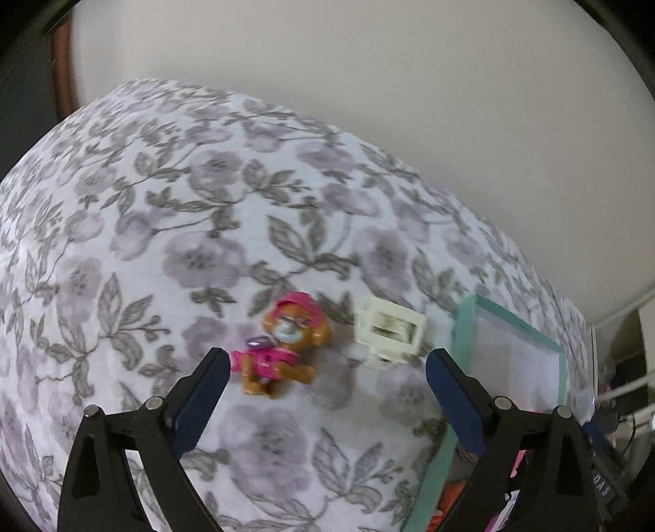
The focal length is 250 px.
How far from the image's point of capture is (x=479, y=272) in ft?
0.92

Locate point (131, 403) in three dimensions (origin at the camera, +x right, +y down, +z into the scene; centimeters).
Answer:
(-14.3, 9.0, 12.6)

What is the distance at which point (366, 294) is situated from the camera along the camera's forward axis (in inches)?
8.67

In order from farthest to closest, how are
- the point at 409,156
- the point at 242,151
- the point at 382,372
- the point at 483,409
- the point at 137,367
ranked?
the point at 409,156, the point at 242,151, the point at 382,372, the point at 137,367, the point at 483,409

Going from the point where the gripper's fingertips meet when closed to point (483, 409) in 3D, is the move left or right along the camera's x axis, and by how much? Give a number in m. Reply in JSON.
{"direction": "right", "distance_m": 0.053}

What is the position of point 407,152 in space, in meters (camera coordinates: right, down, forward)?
(0.128, -0.202, 0.344)

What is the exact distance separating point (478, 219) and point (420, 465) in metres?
0.35

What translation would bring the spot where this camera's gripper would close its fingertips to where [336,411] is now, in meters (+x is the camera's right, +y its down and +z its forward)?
(0.008, 0.062, 0.039)

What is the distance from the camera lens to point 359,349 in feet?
0.64

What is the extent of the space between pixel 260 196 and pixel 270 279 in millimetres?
94

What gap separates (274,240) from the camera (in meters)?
0.22

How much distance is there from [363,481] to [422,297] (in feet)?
0.58

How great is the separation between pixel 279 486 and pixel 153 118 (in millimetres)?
482

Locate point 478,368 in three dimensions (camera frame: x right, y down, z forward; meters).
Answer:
(0.157, 0.090, 0.215)

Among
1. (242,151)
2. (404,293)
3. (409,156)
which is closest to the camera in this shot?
(404,293)

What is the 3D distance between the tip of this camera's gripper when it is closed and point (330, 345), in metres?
0.06

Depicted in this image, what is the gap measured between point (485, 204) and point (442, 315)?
0.25m

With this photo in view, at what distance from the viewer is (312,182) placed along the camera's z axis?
26.7 cm

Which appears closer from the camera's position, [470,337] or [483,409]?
[483,409]

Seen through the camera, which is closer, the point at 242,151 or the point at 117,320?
the point at 117,320

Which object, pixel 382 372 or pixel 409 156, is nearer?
pixel 382 372

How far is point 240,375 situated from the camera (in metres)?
0.16

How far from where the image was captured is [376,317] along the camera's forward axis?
18.3cm

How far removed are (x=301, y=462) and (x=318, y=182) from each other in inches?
10.68

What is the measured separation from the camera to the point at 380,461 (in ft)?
0.52

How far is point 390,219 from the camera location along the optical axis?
272mm

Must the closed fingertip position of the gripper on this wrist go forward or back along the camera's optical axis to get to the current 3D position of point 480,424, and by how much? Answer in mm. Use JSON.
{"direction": "back", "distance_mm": 71}
